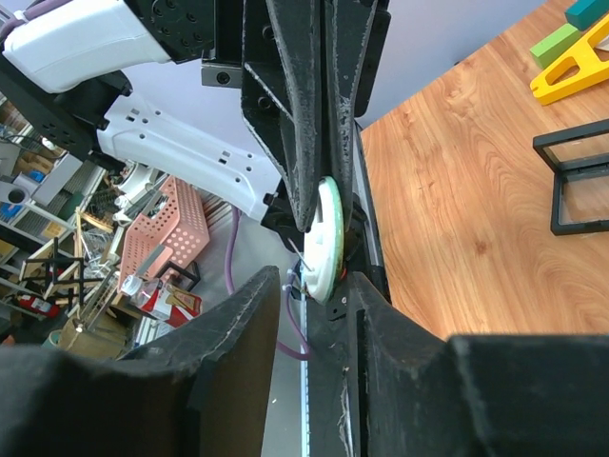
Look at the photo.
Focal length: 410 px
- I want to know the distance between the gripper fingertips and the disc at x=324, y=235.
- 1.2 inches in a straight line.
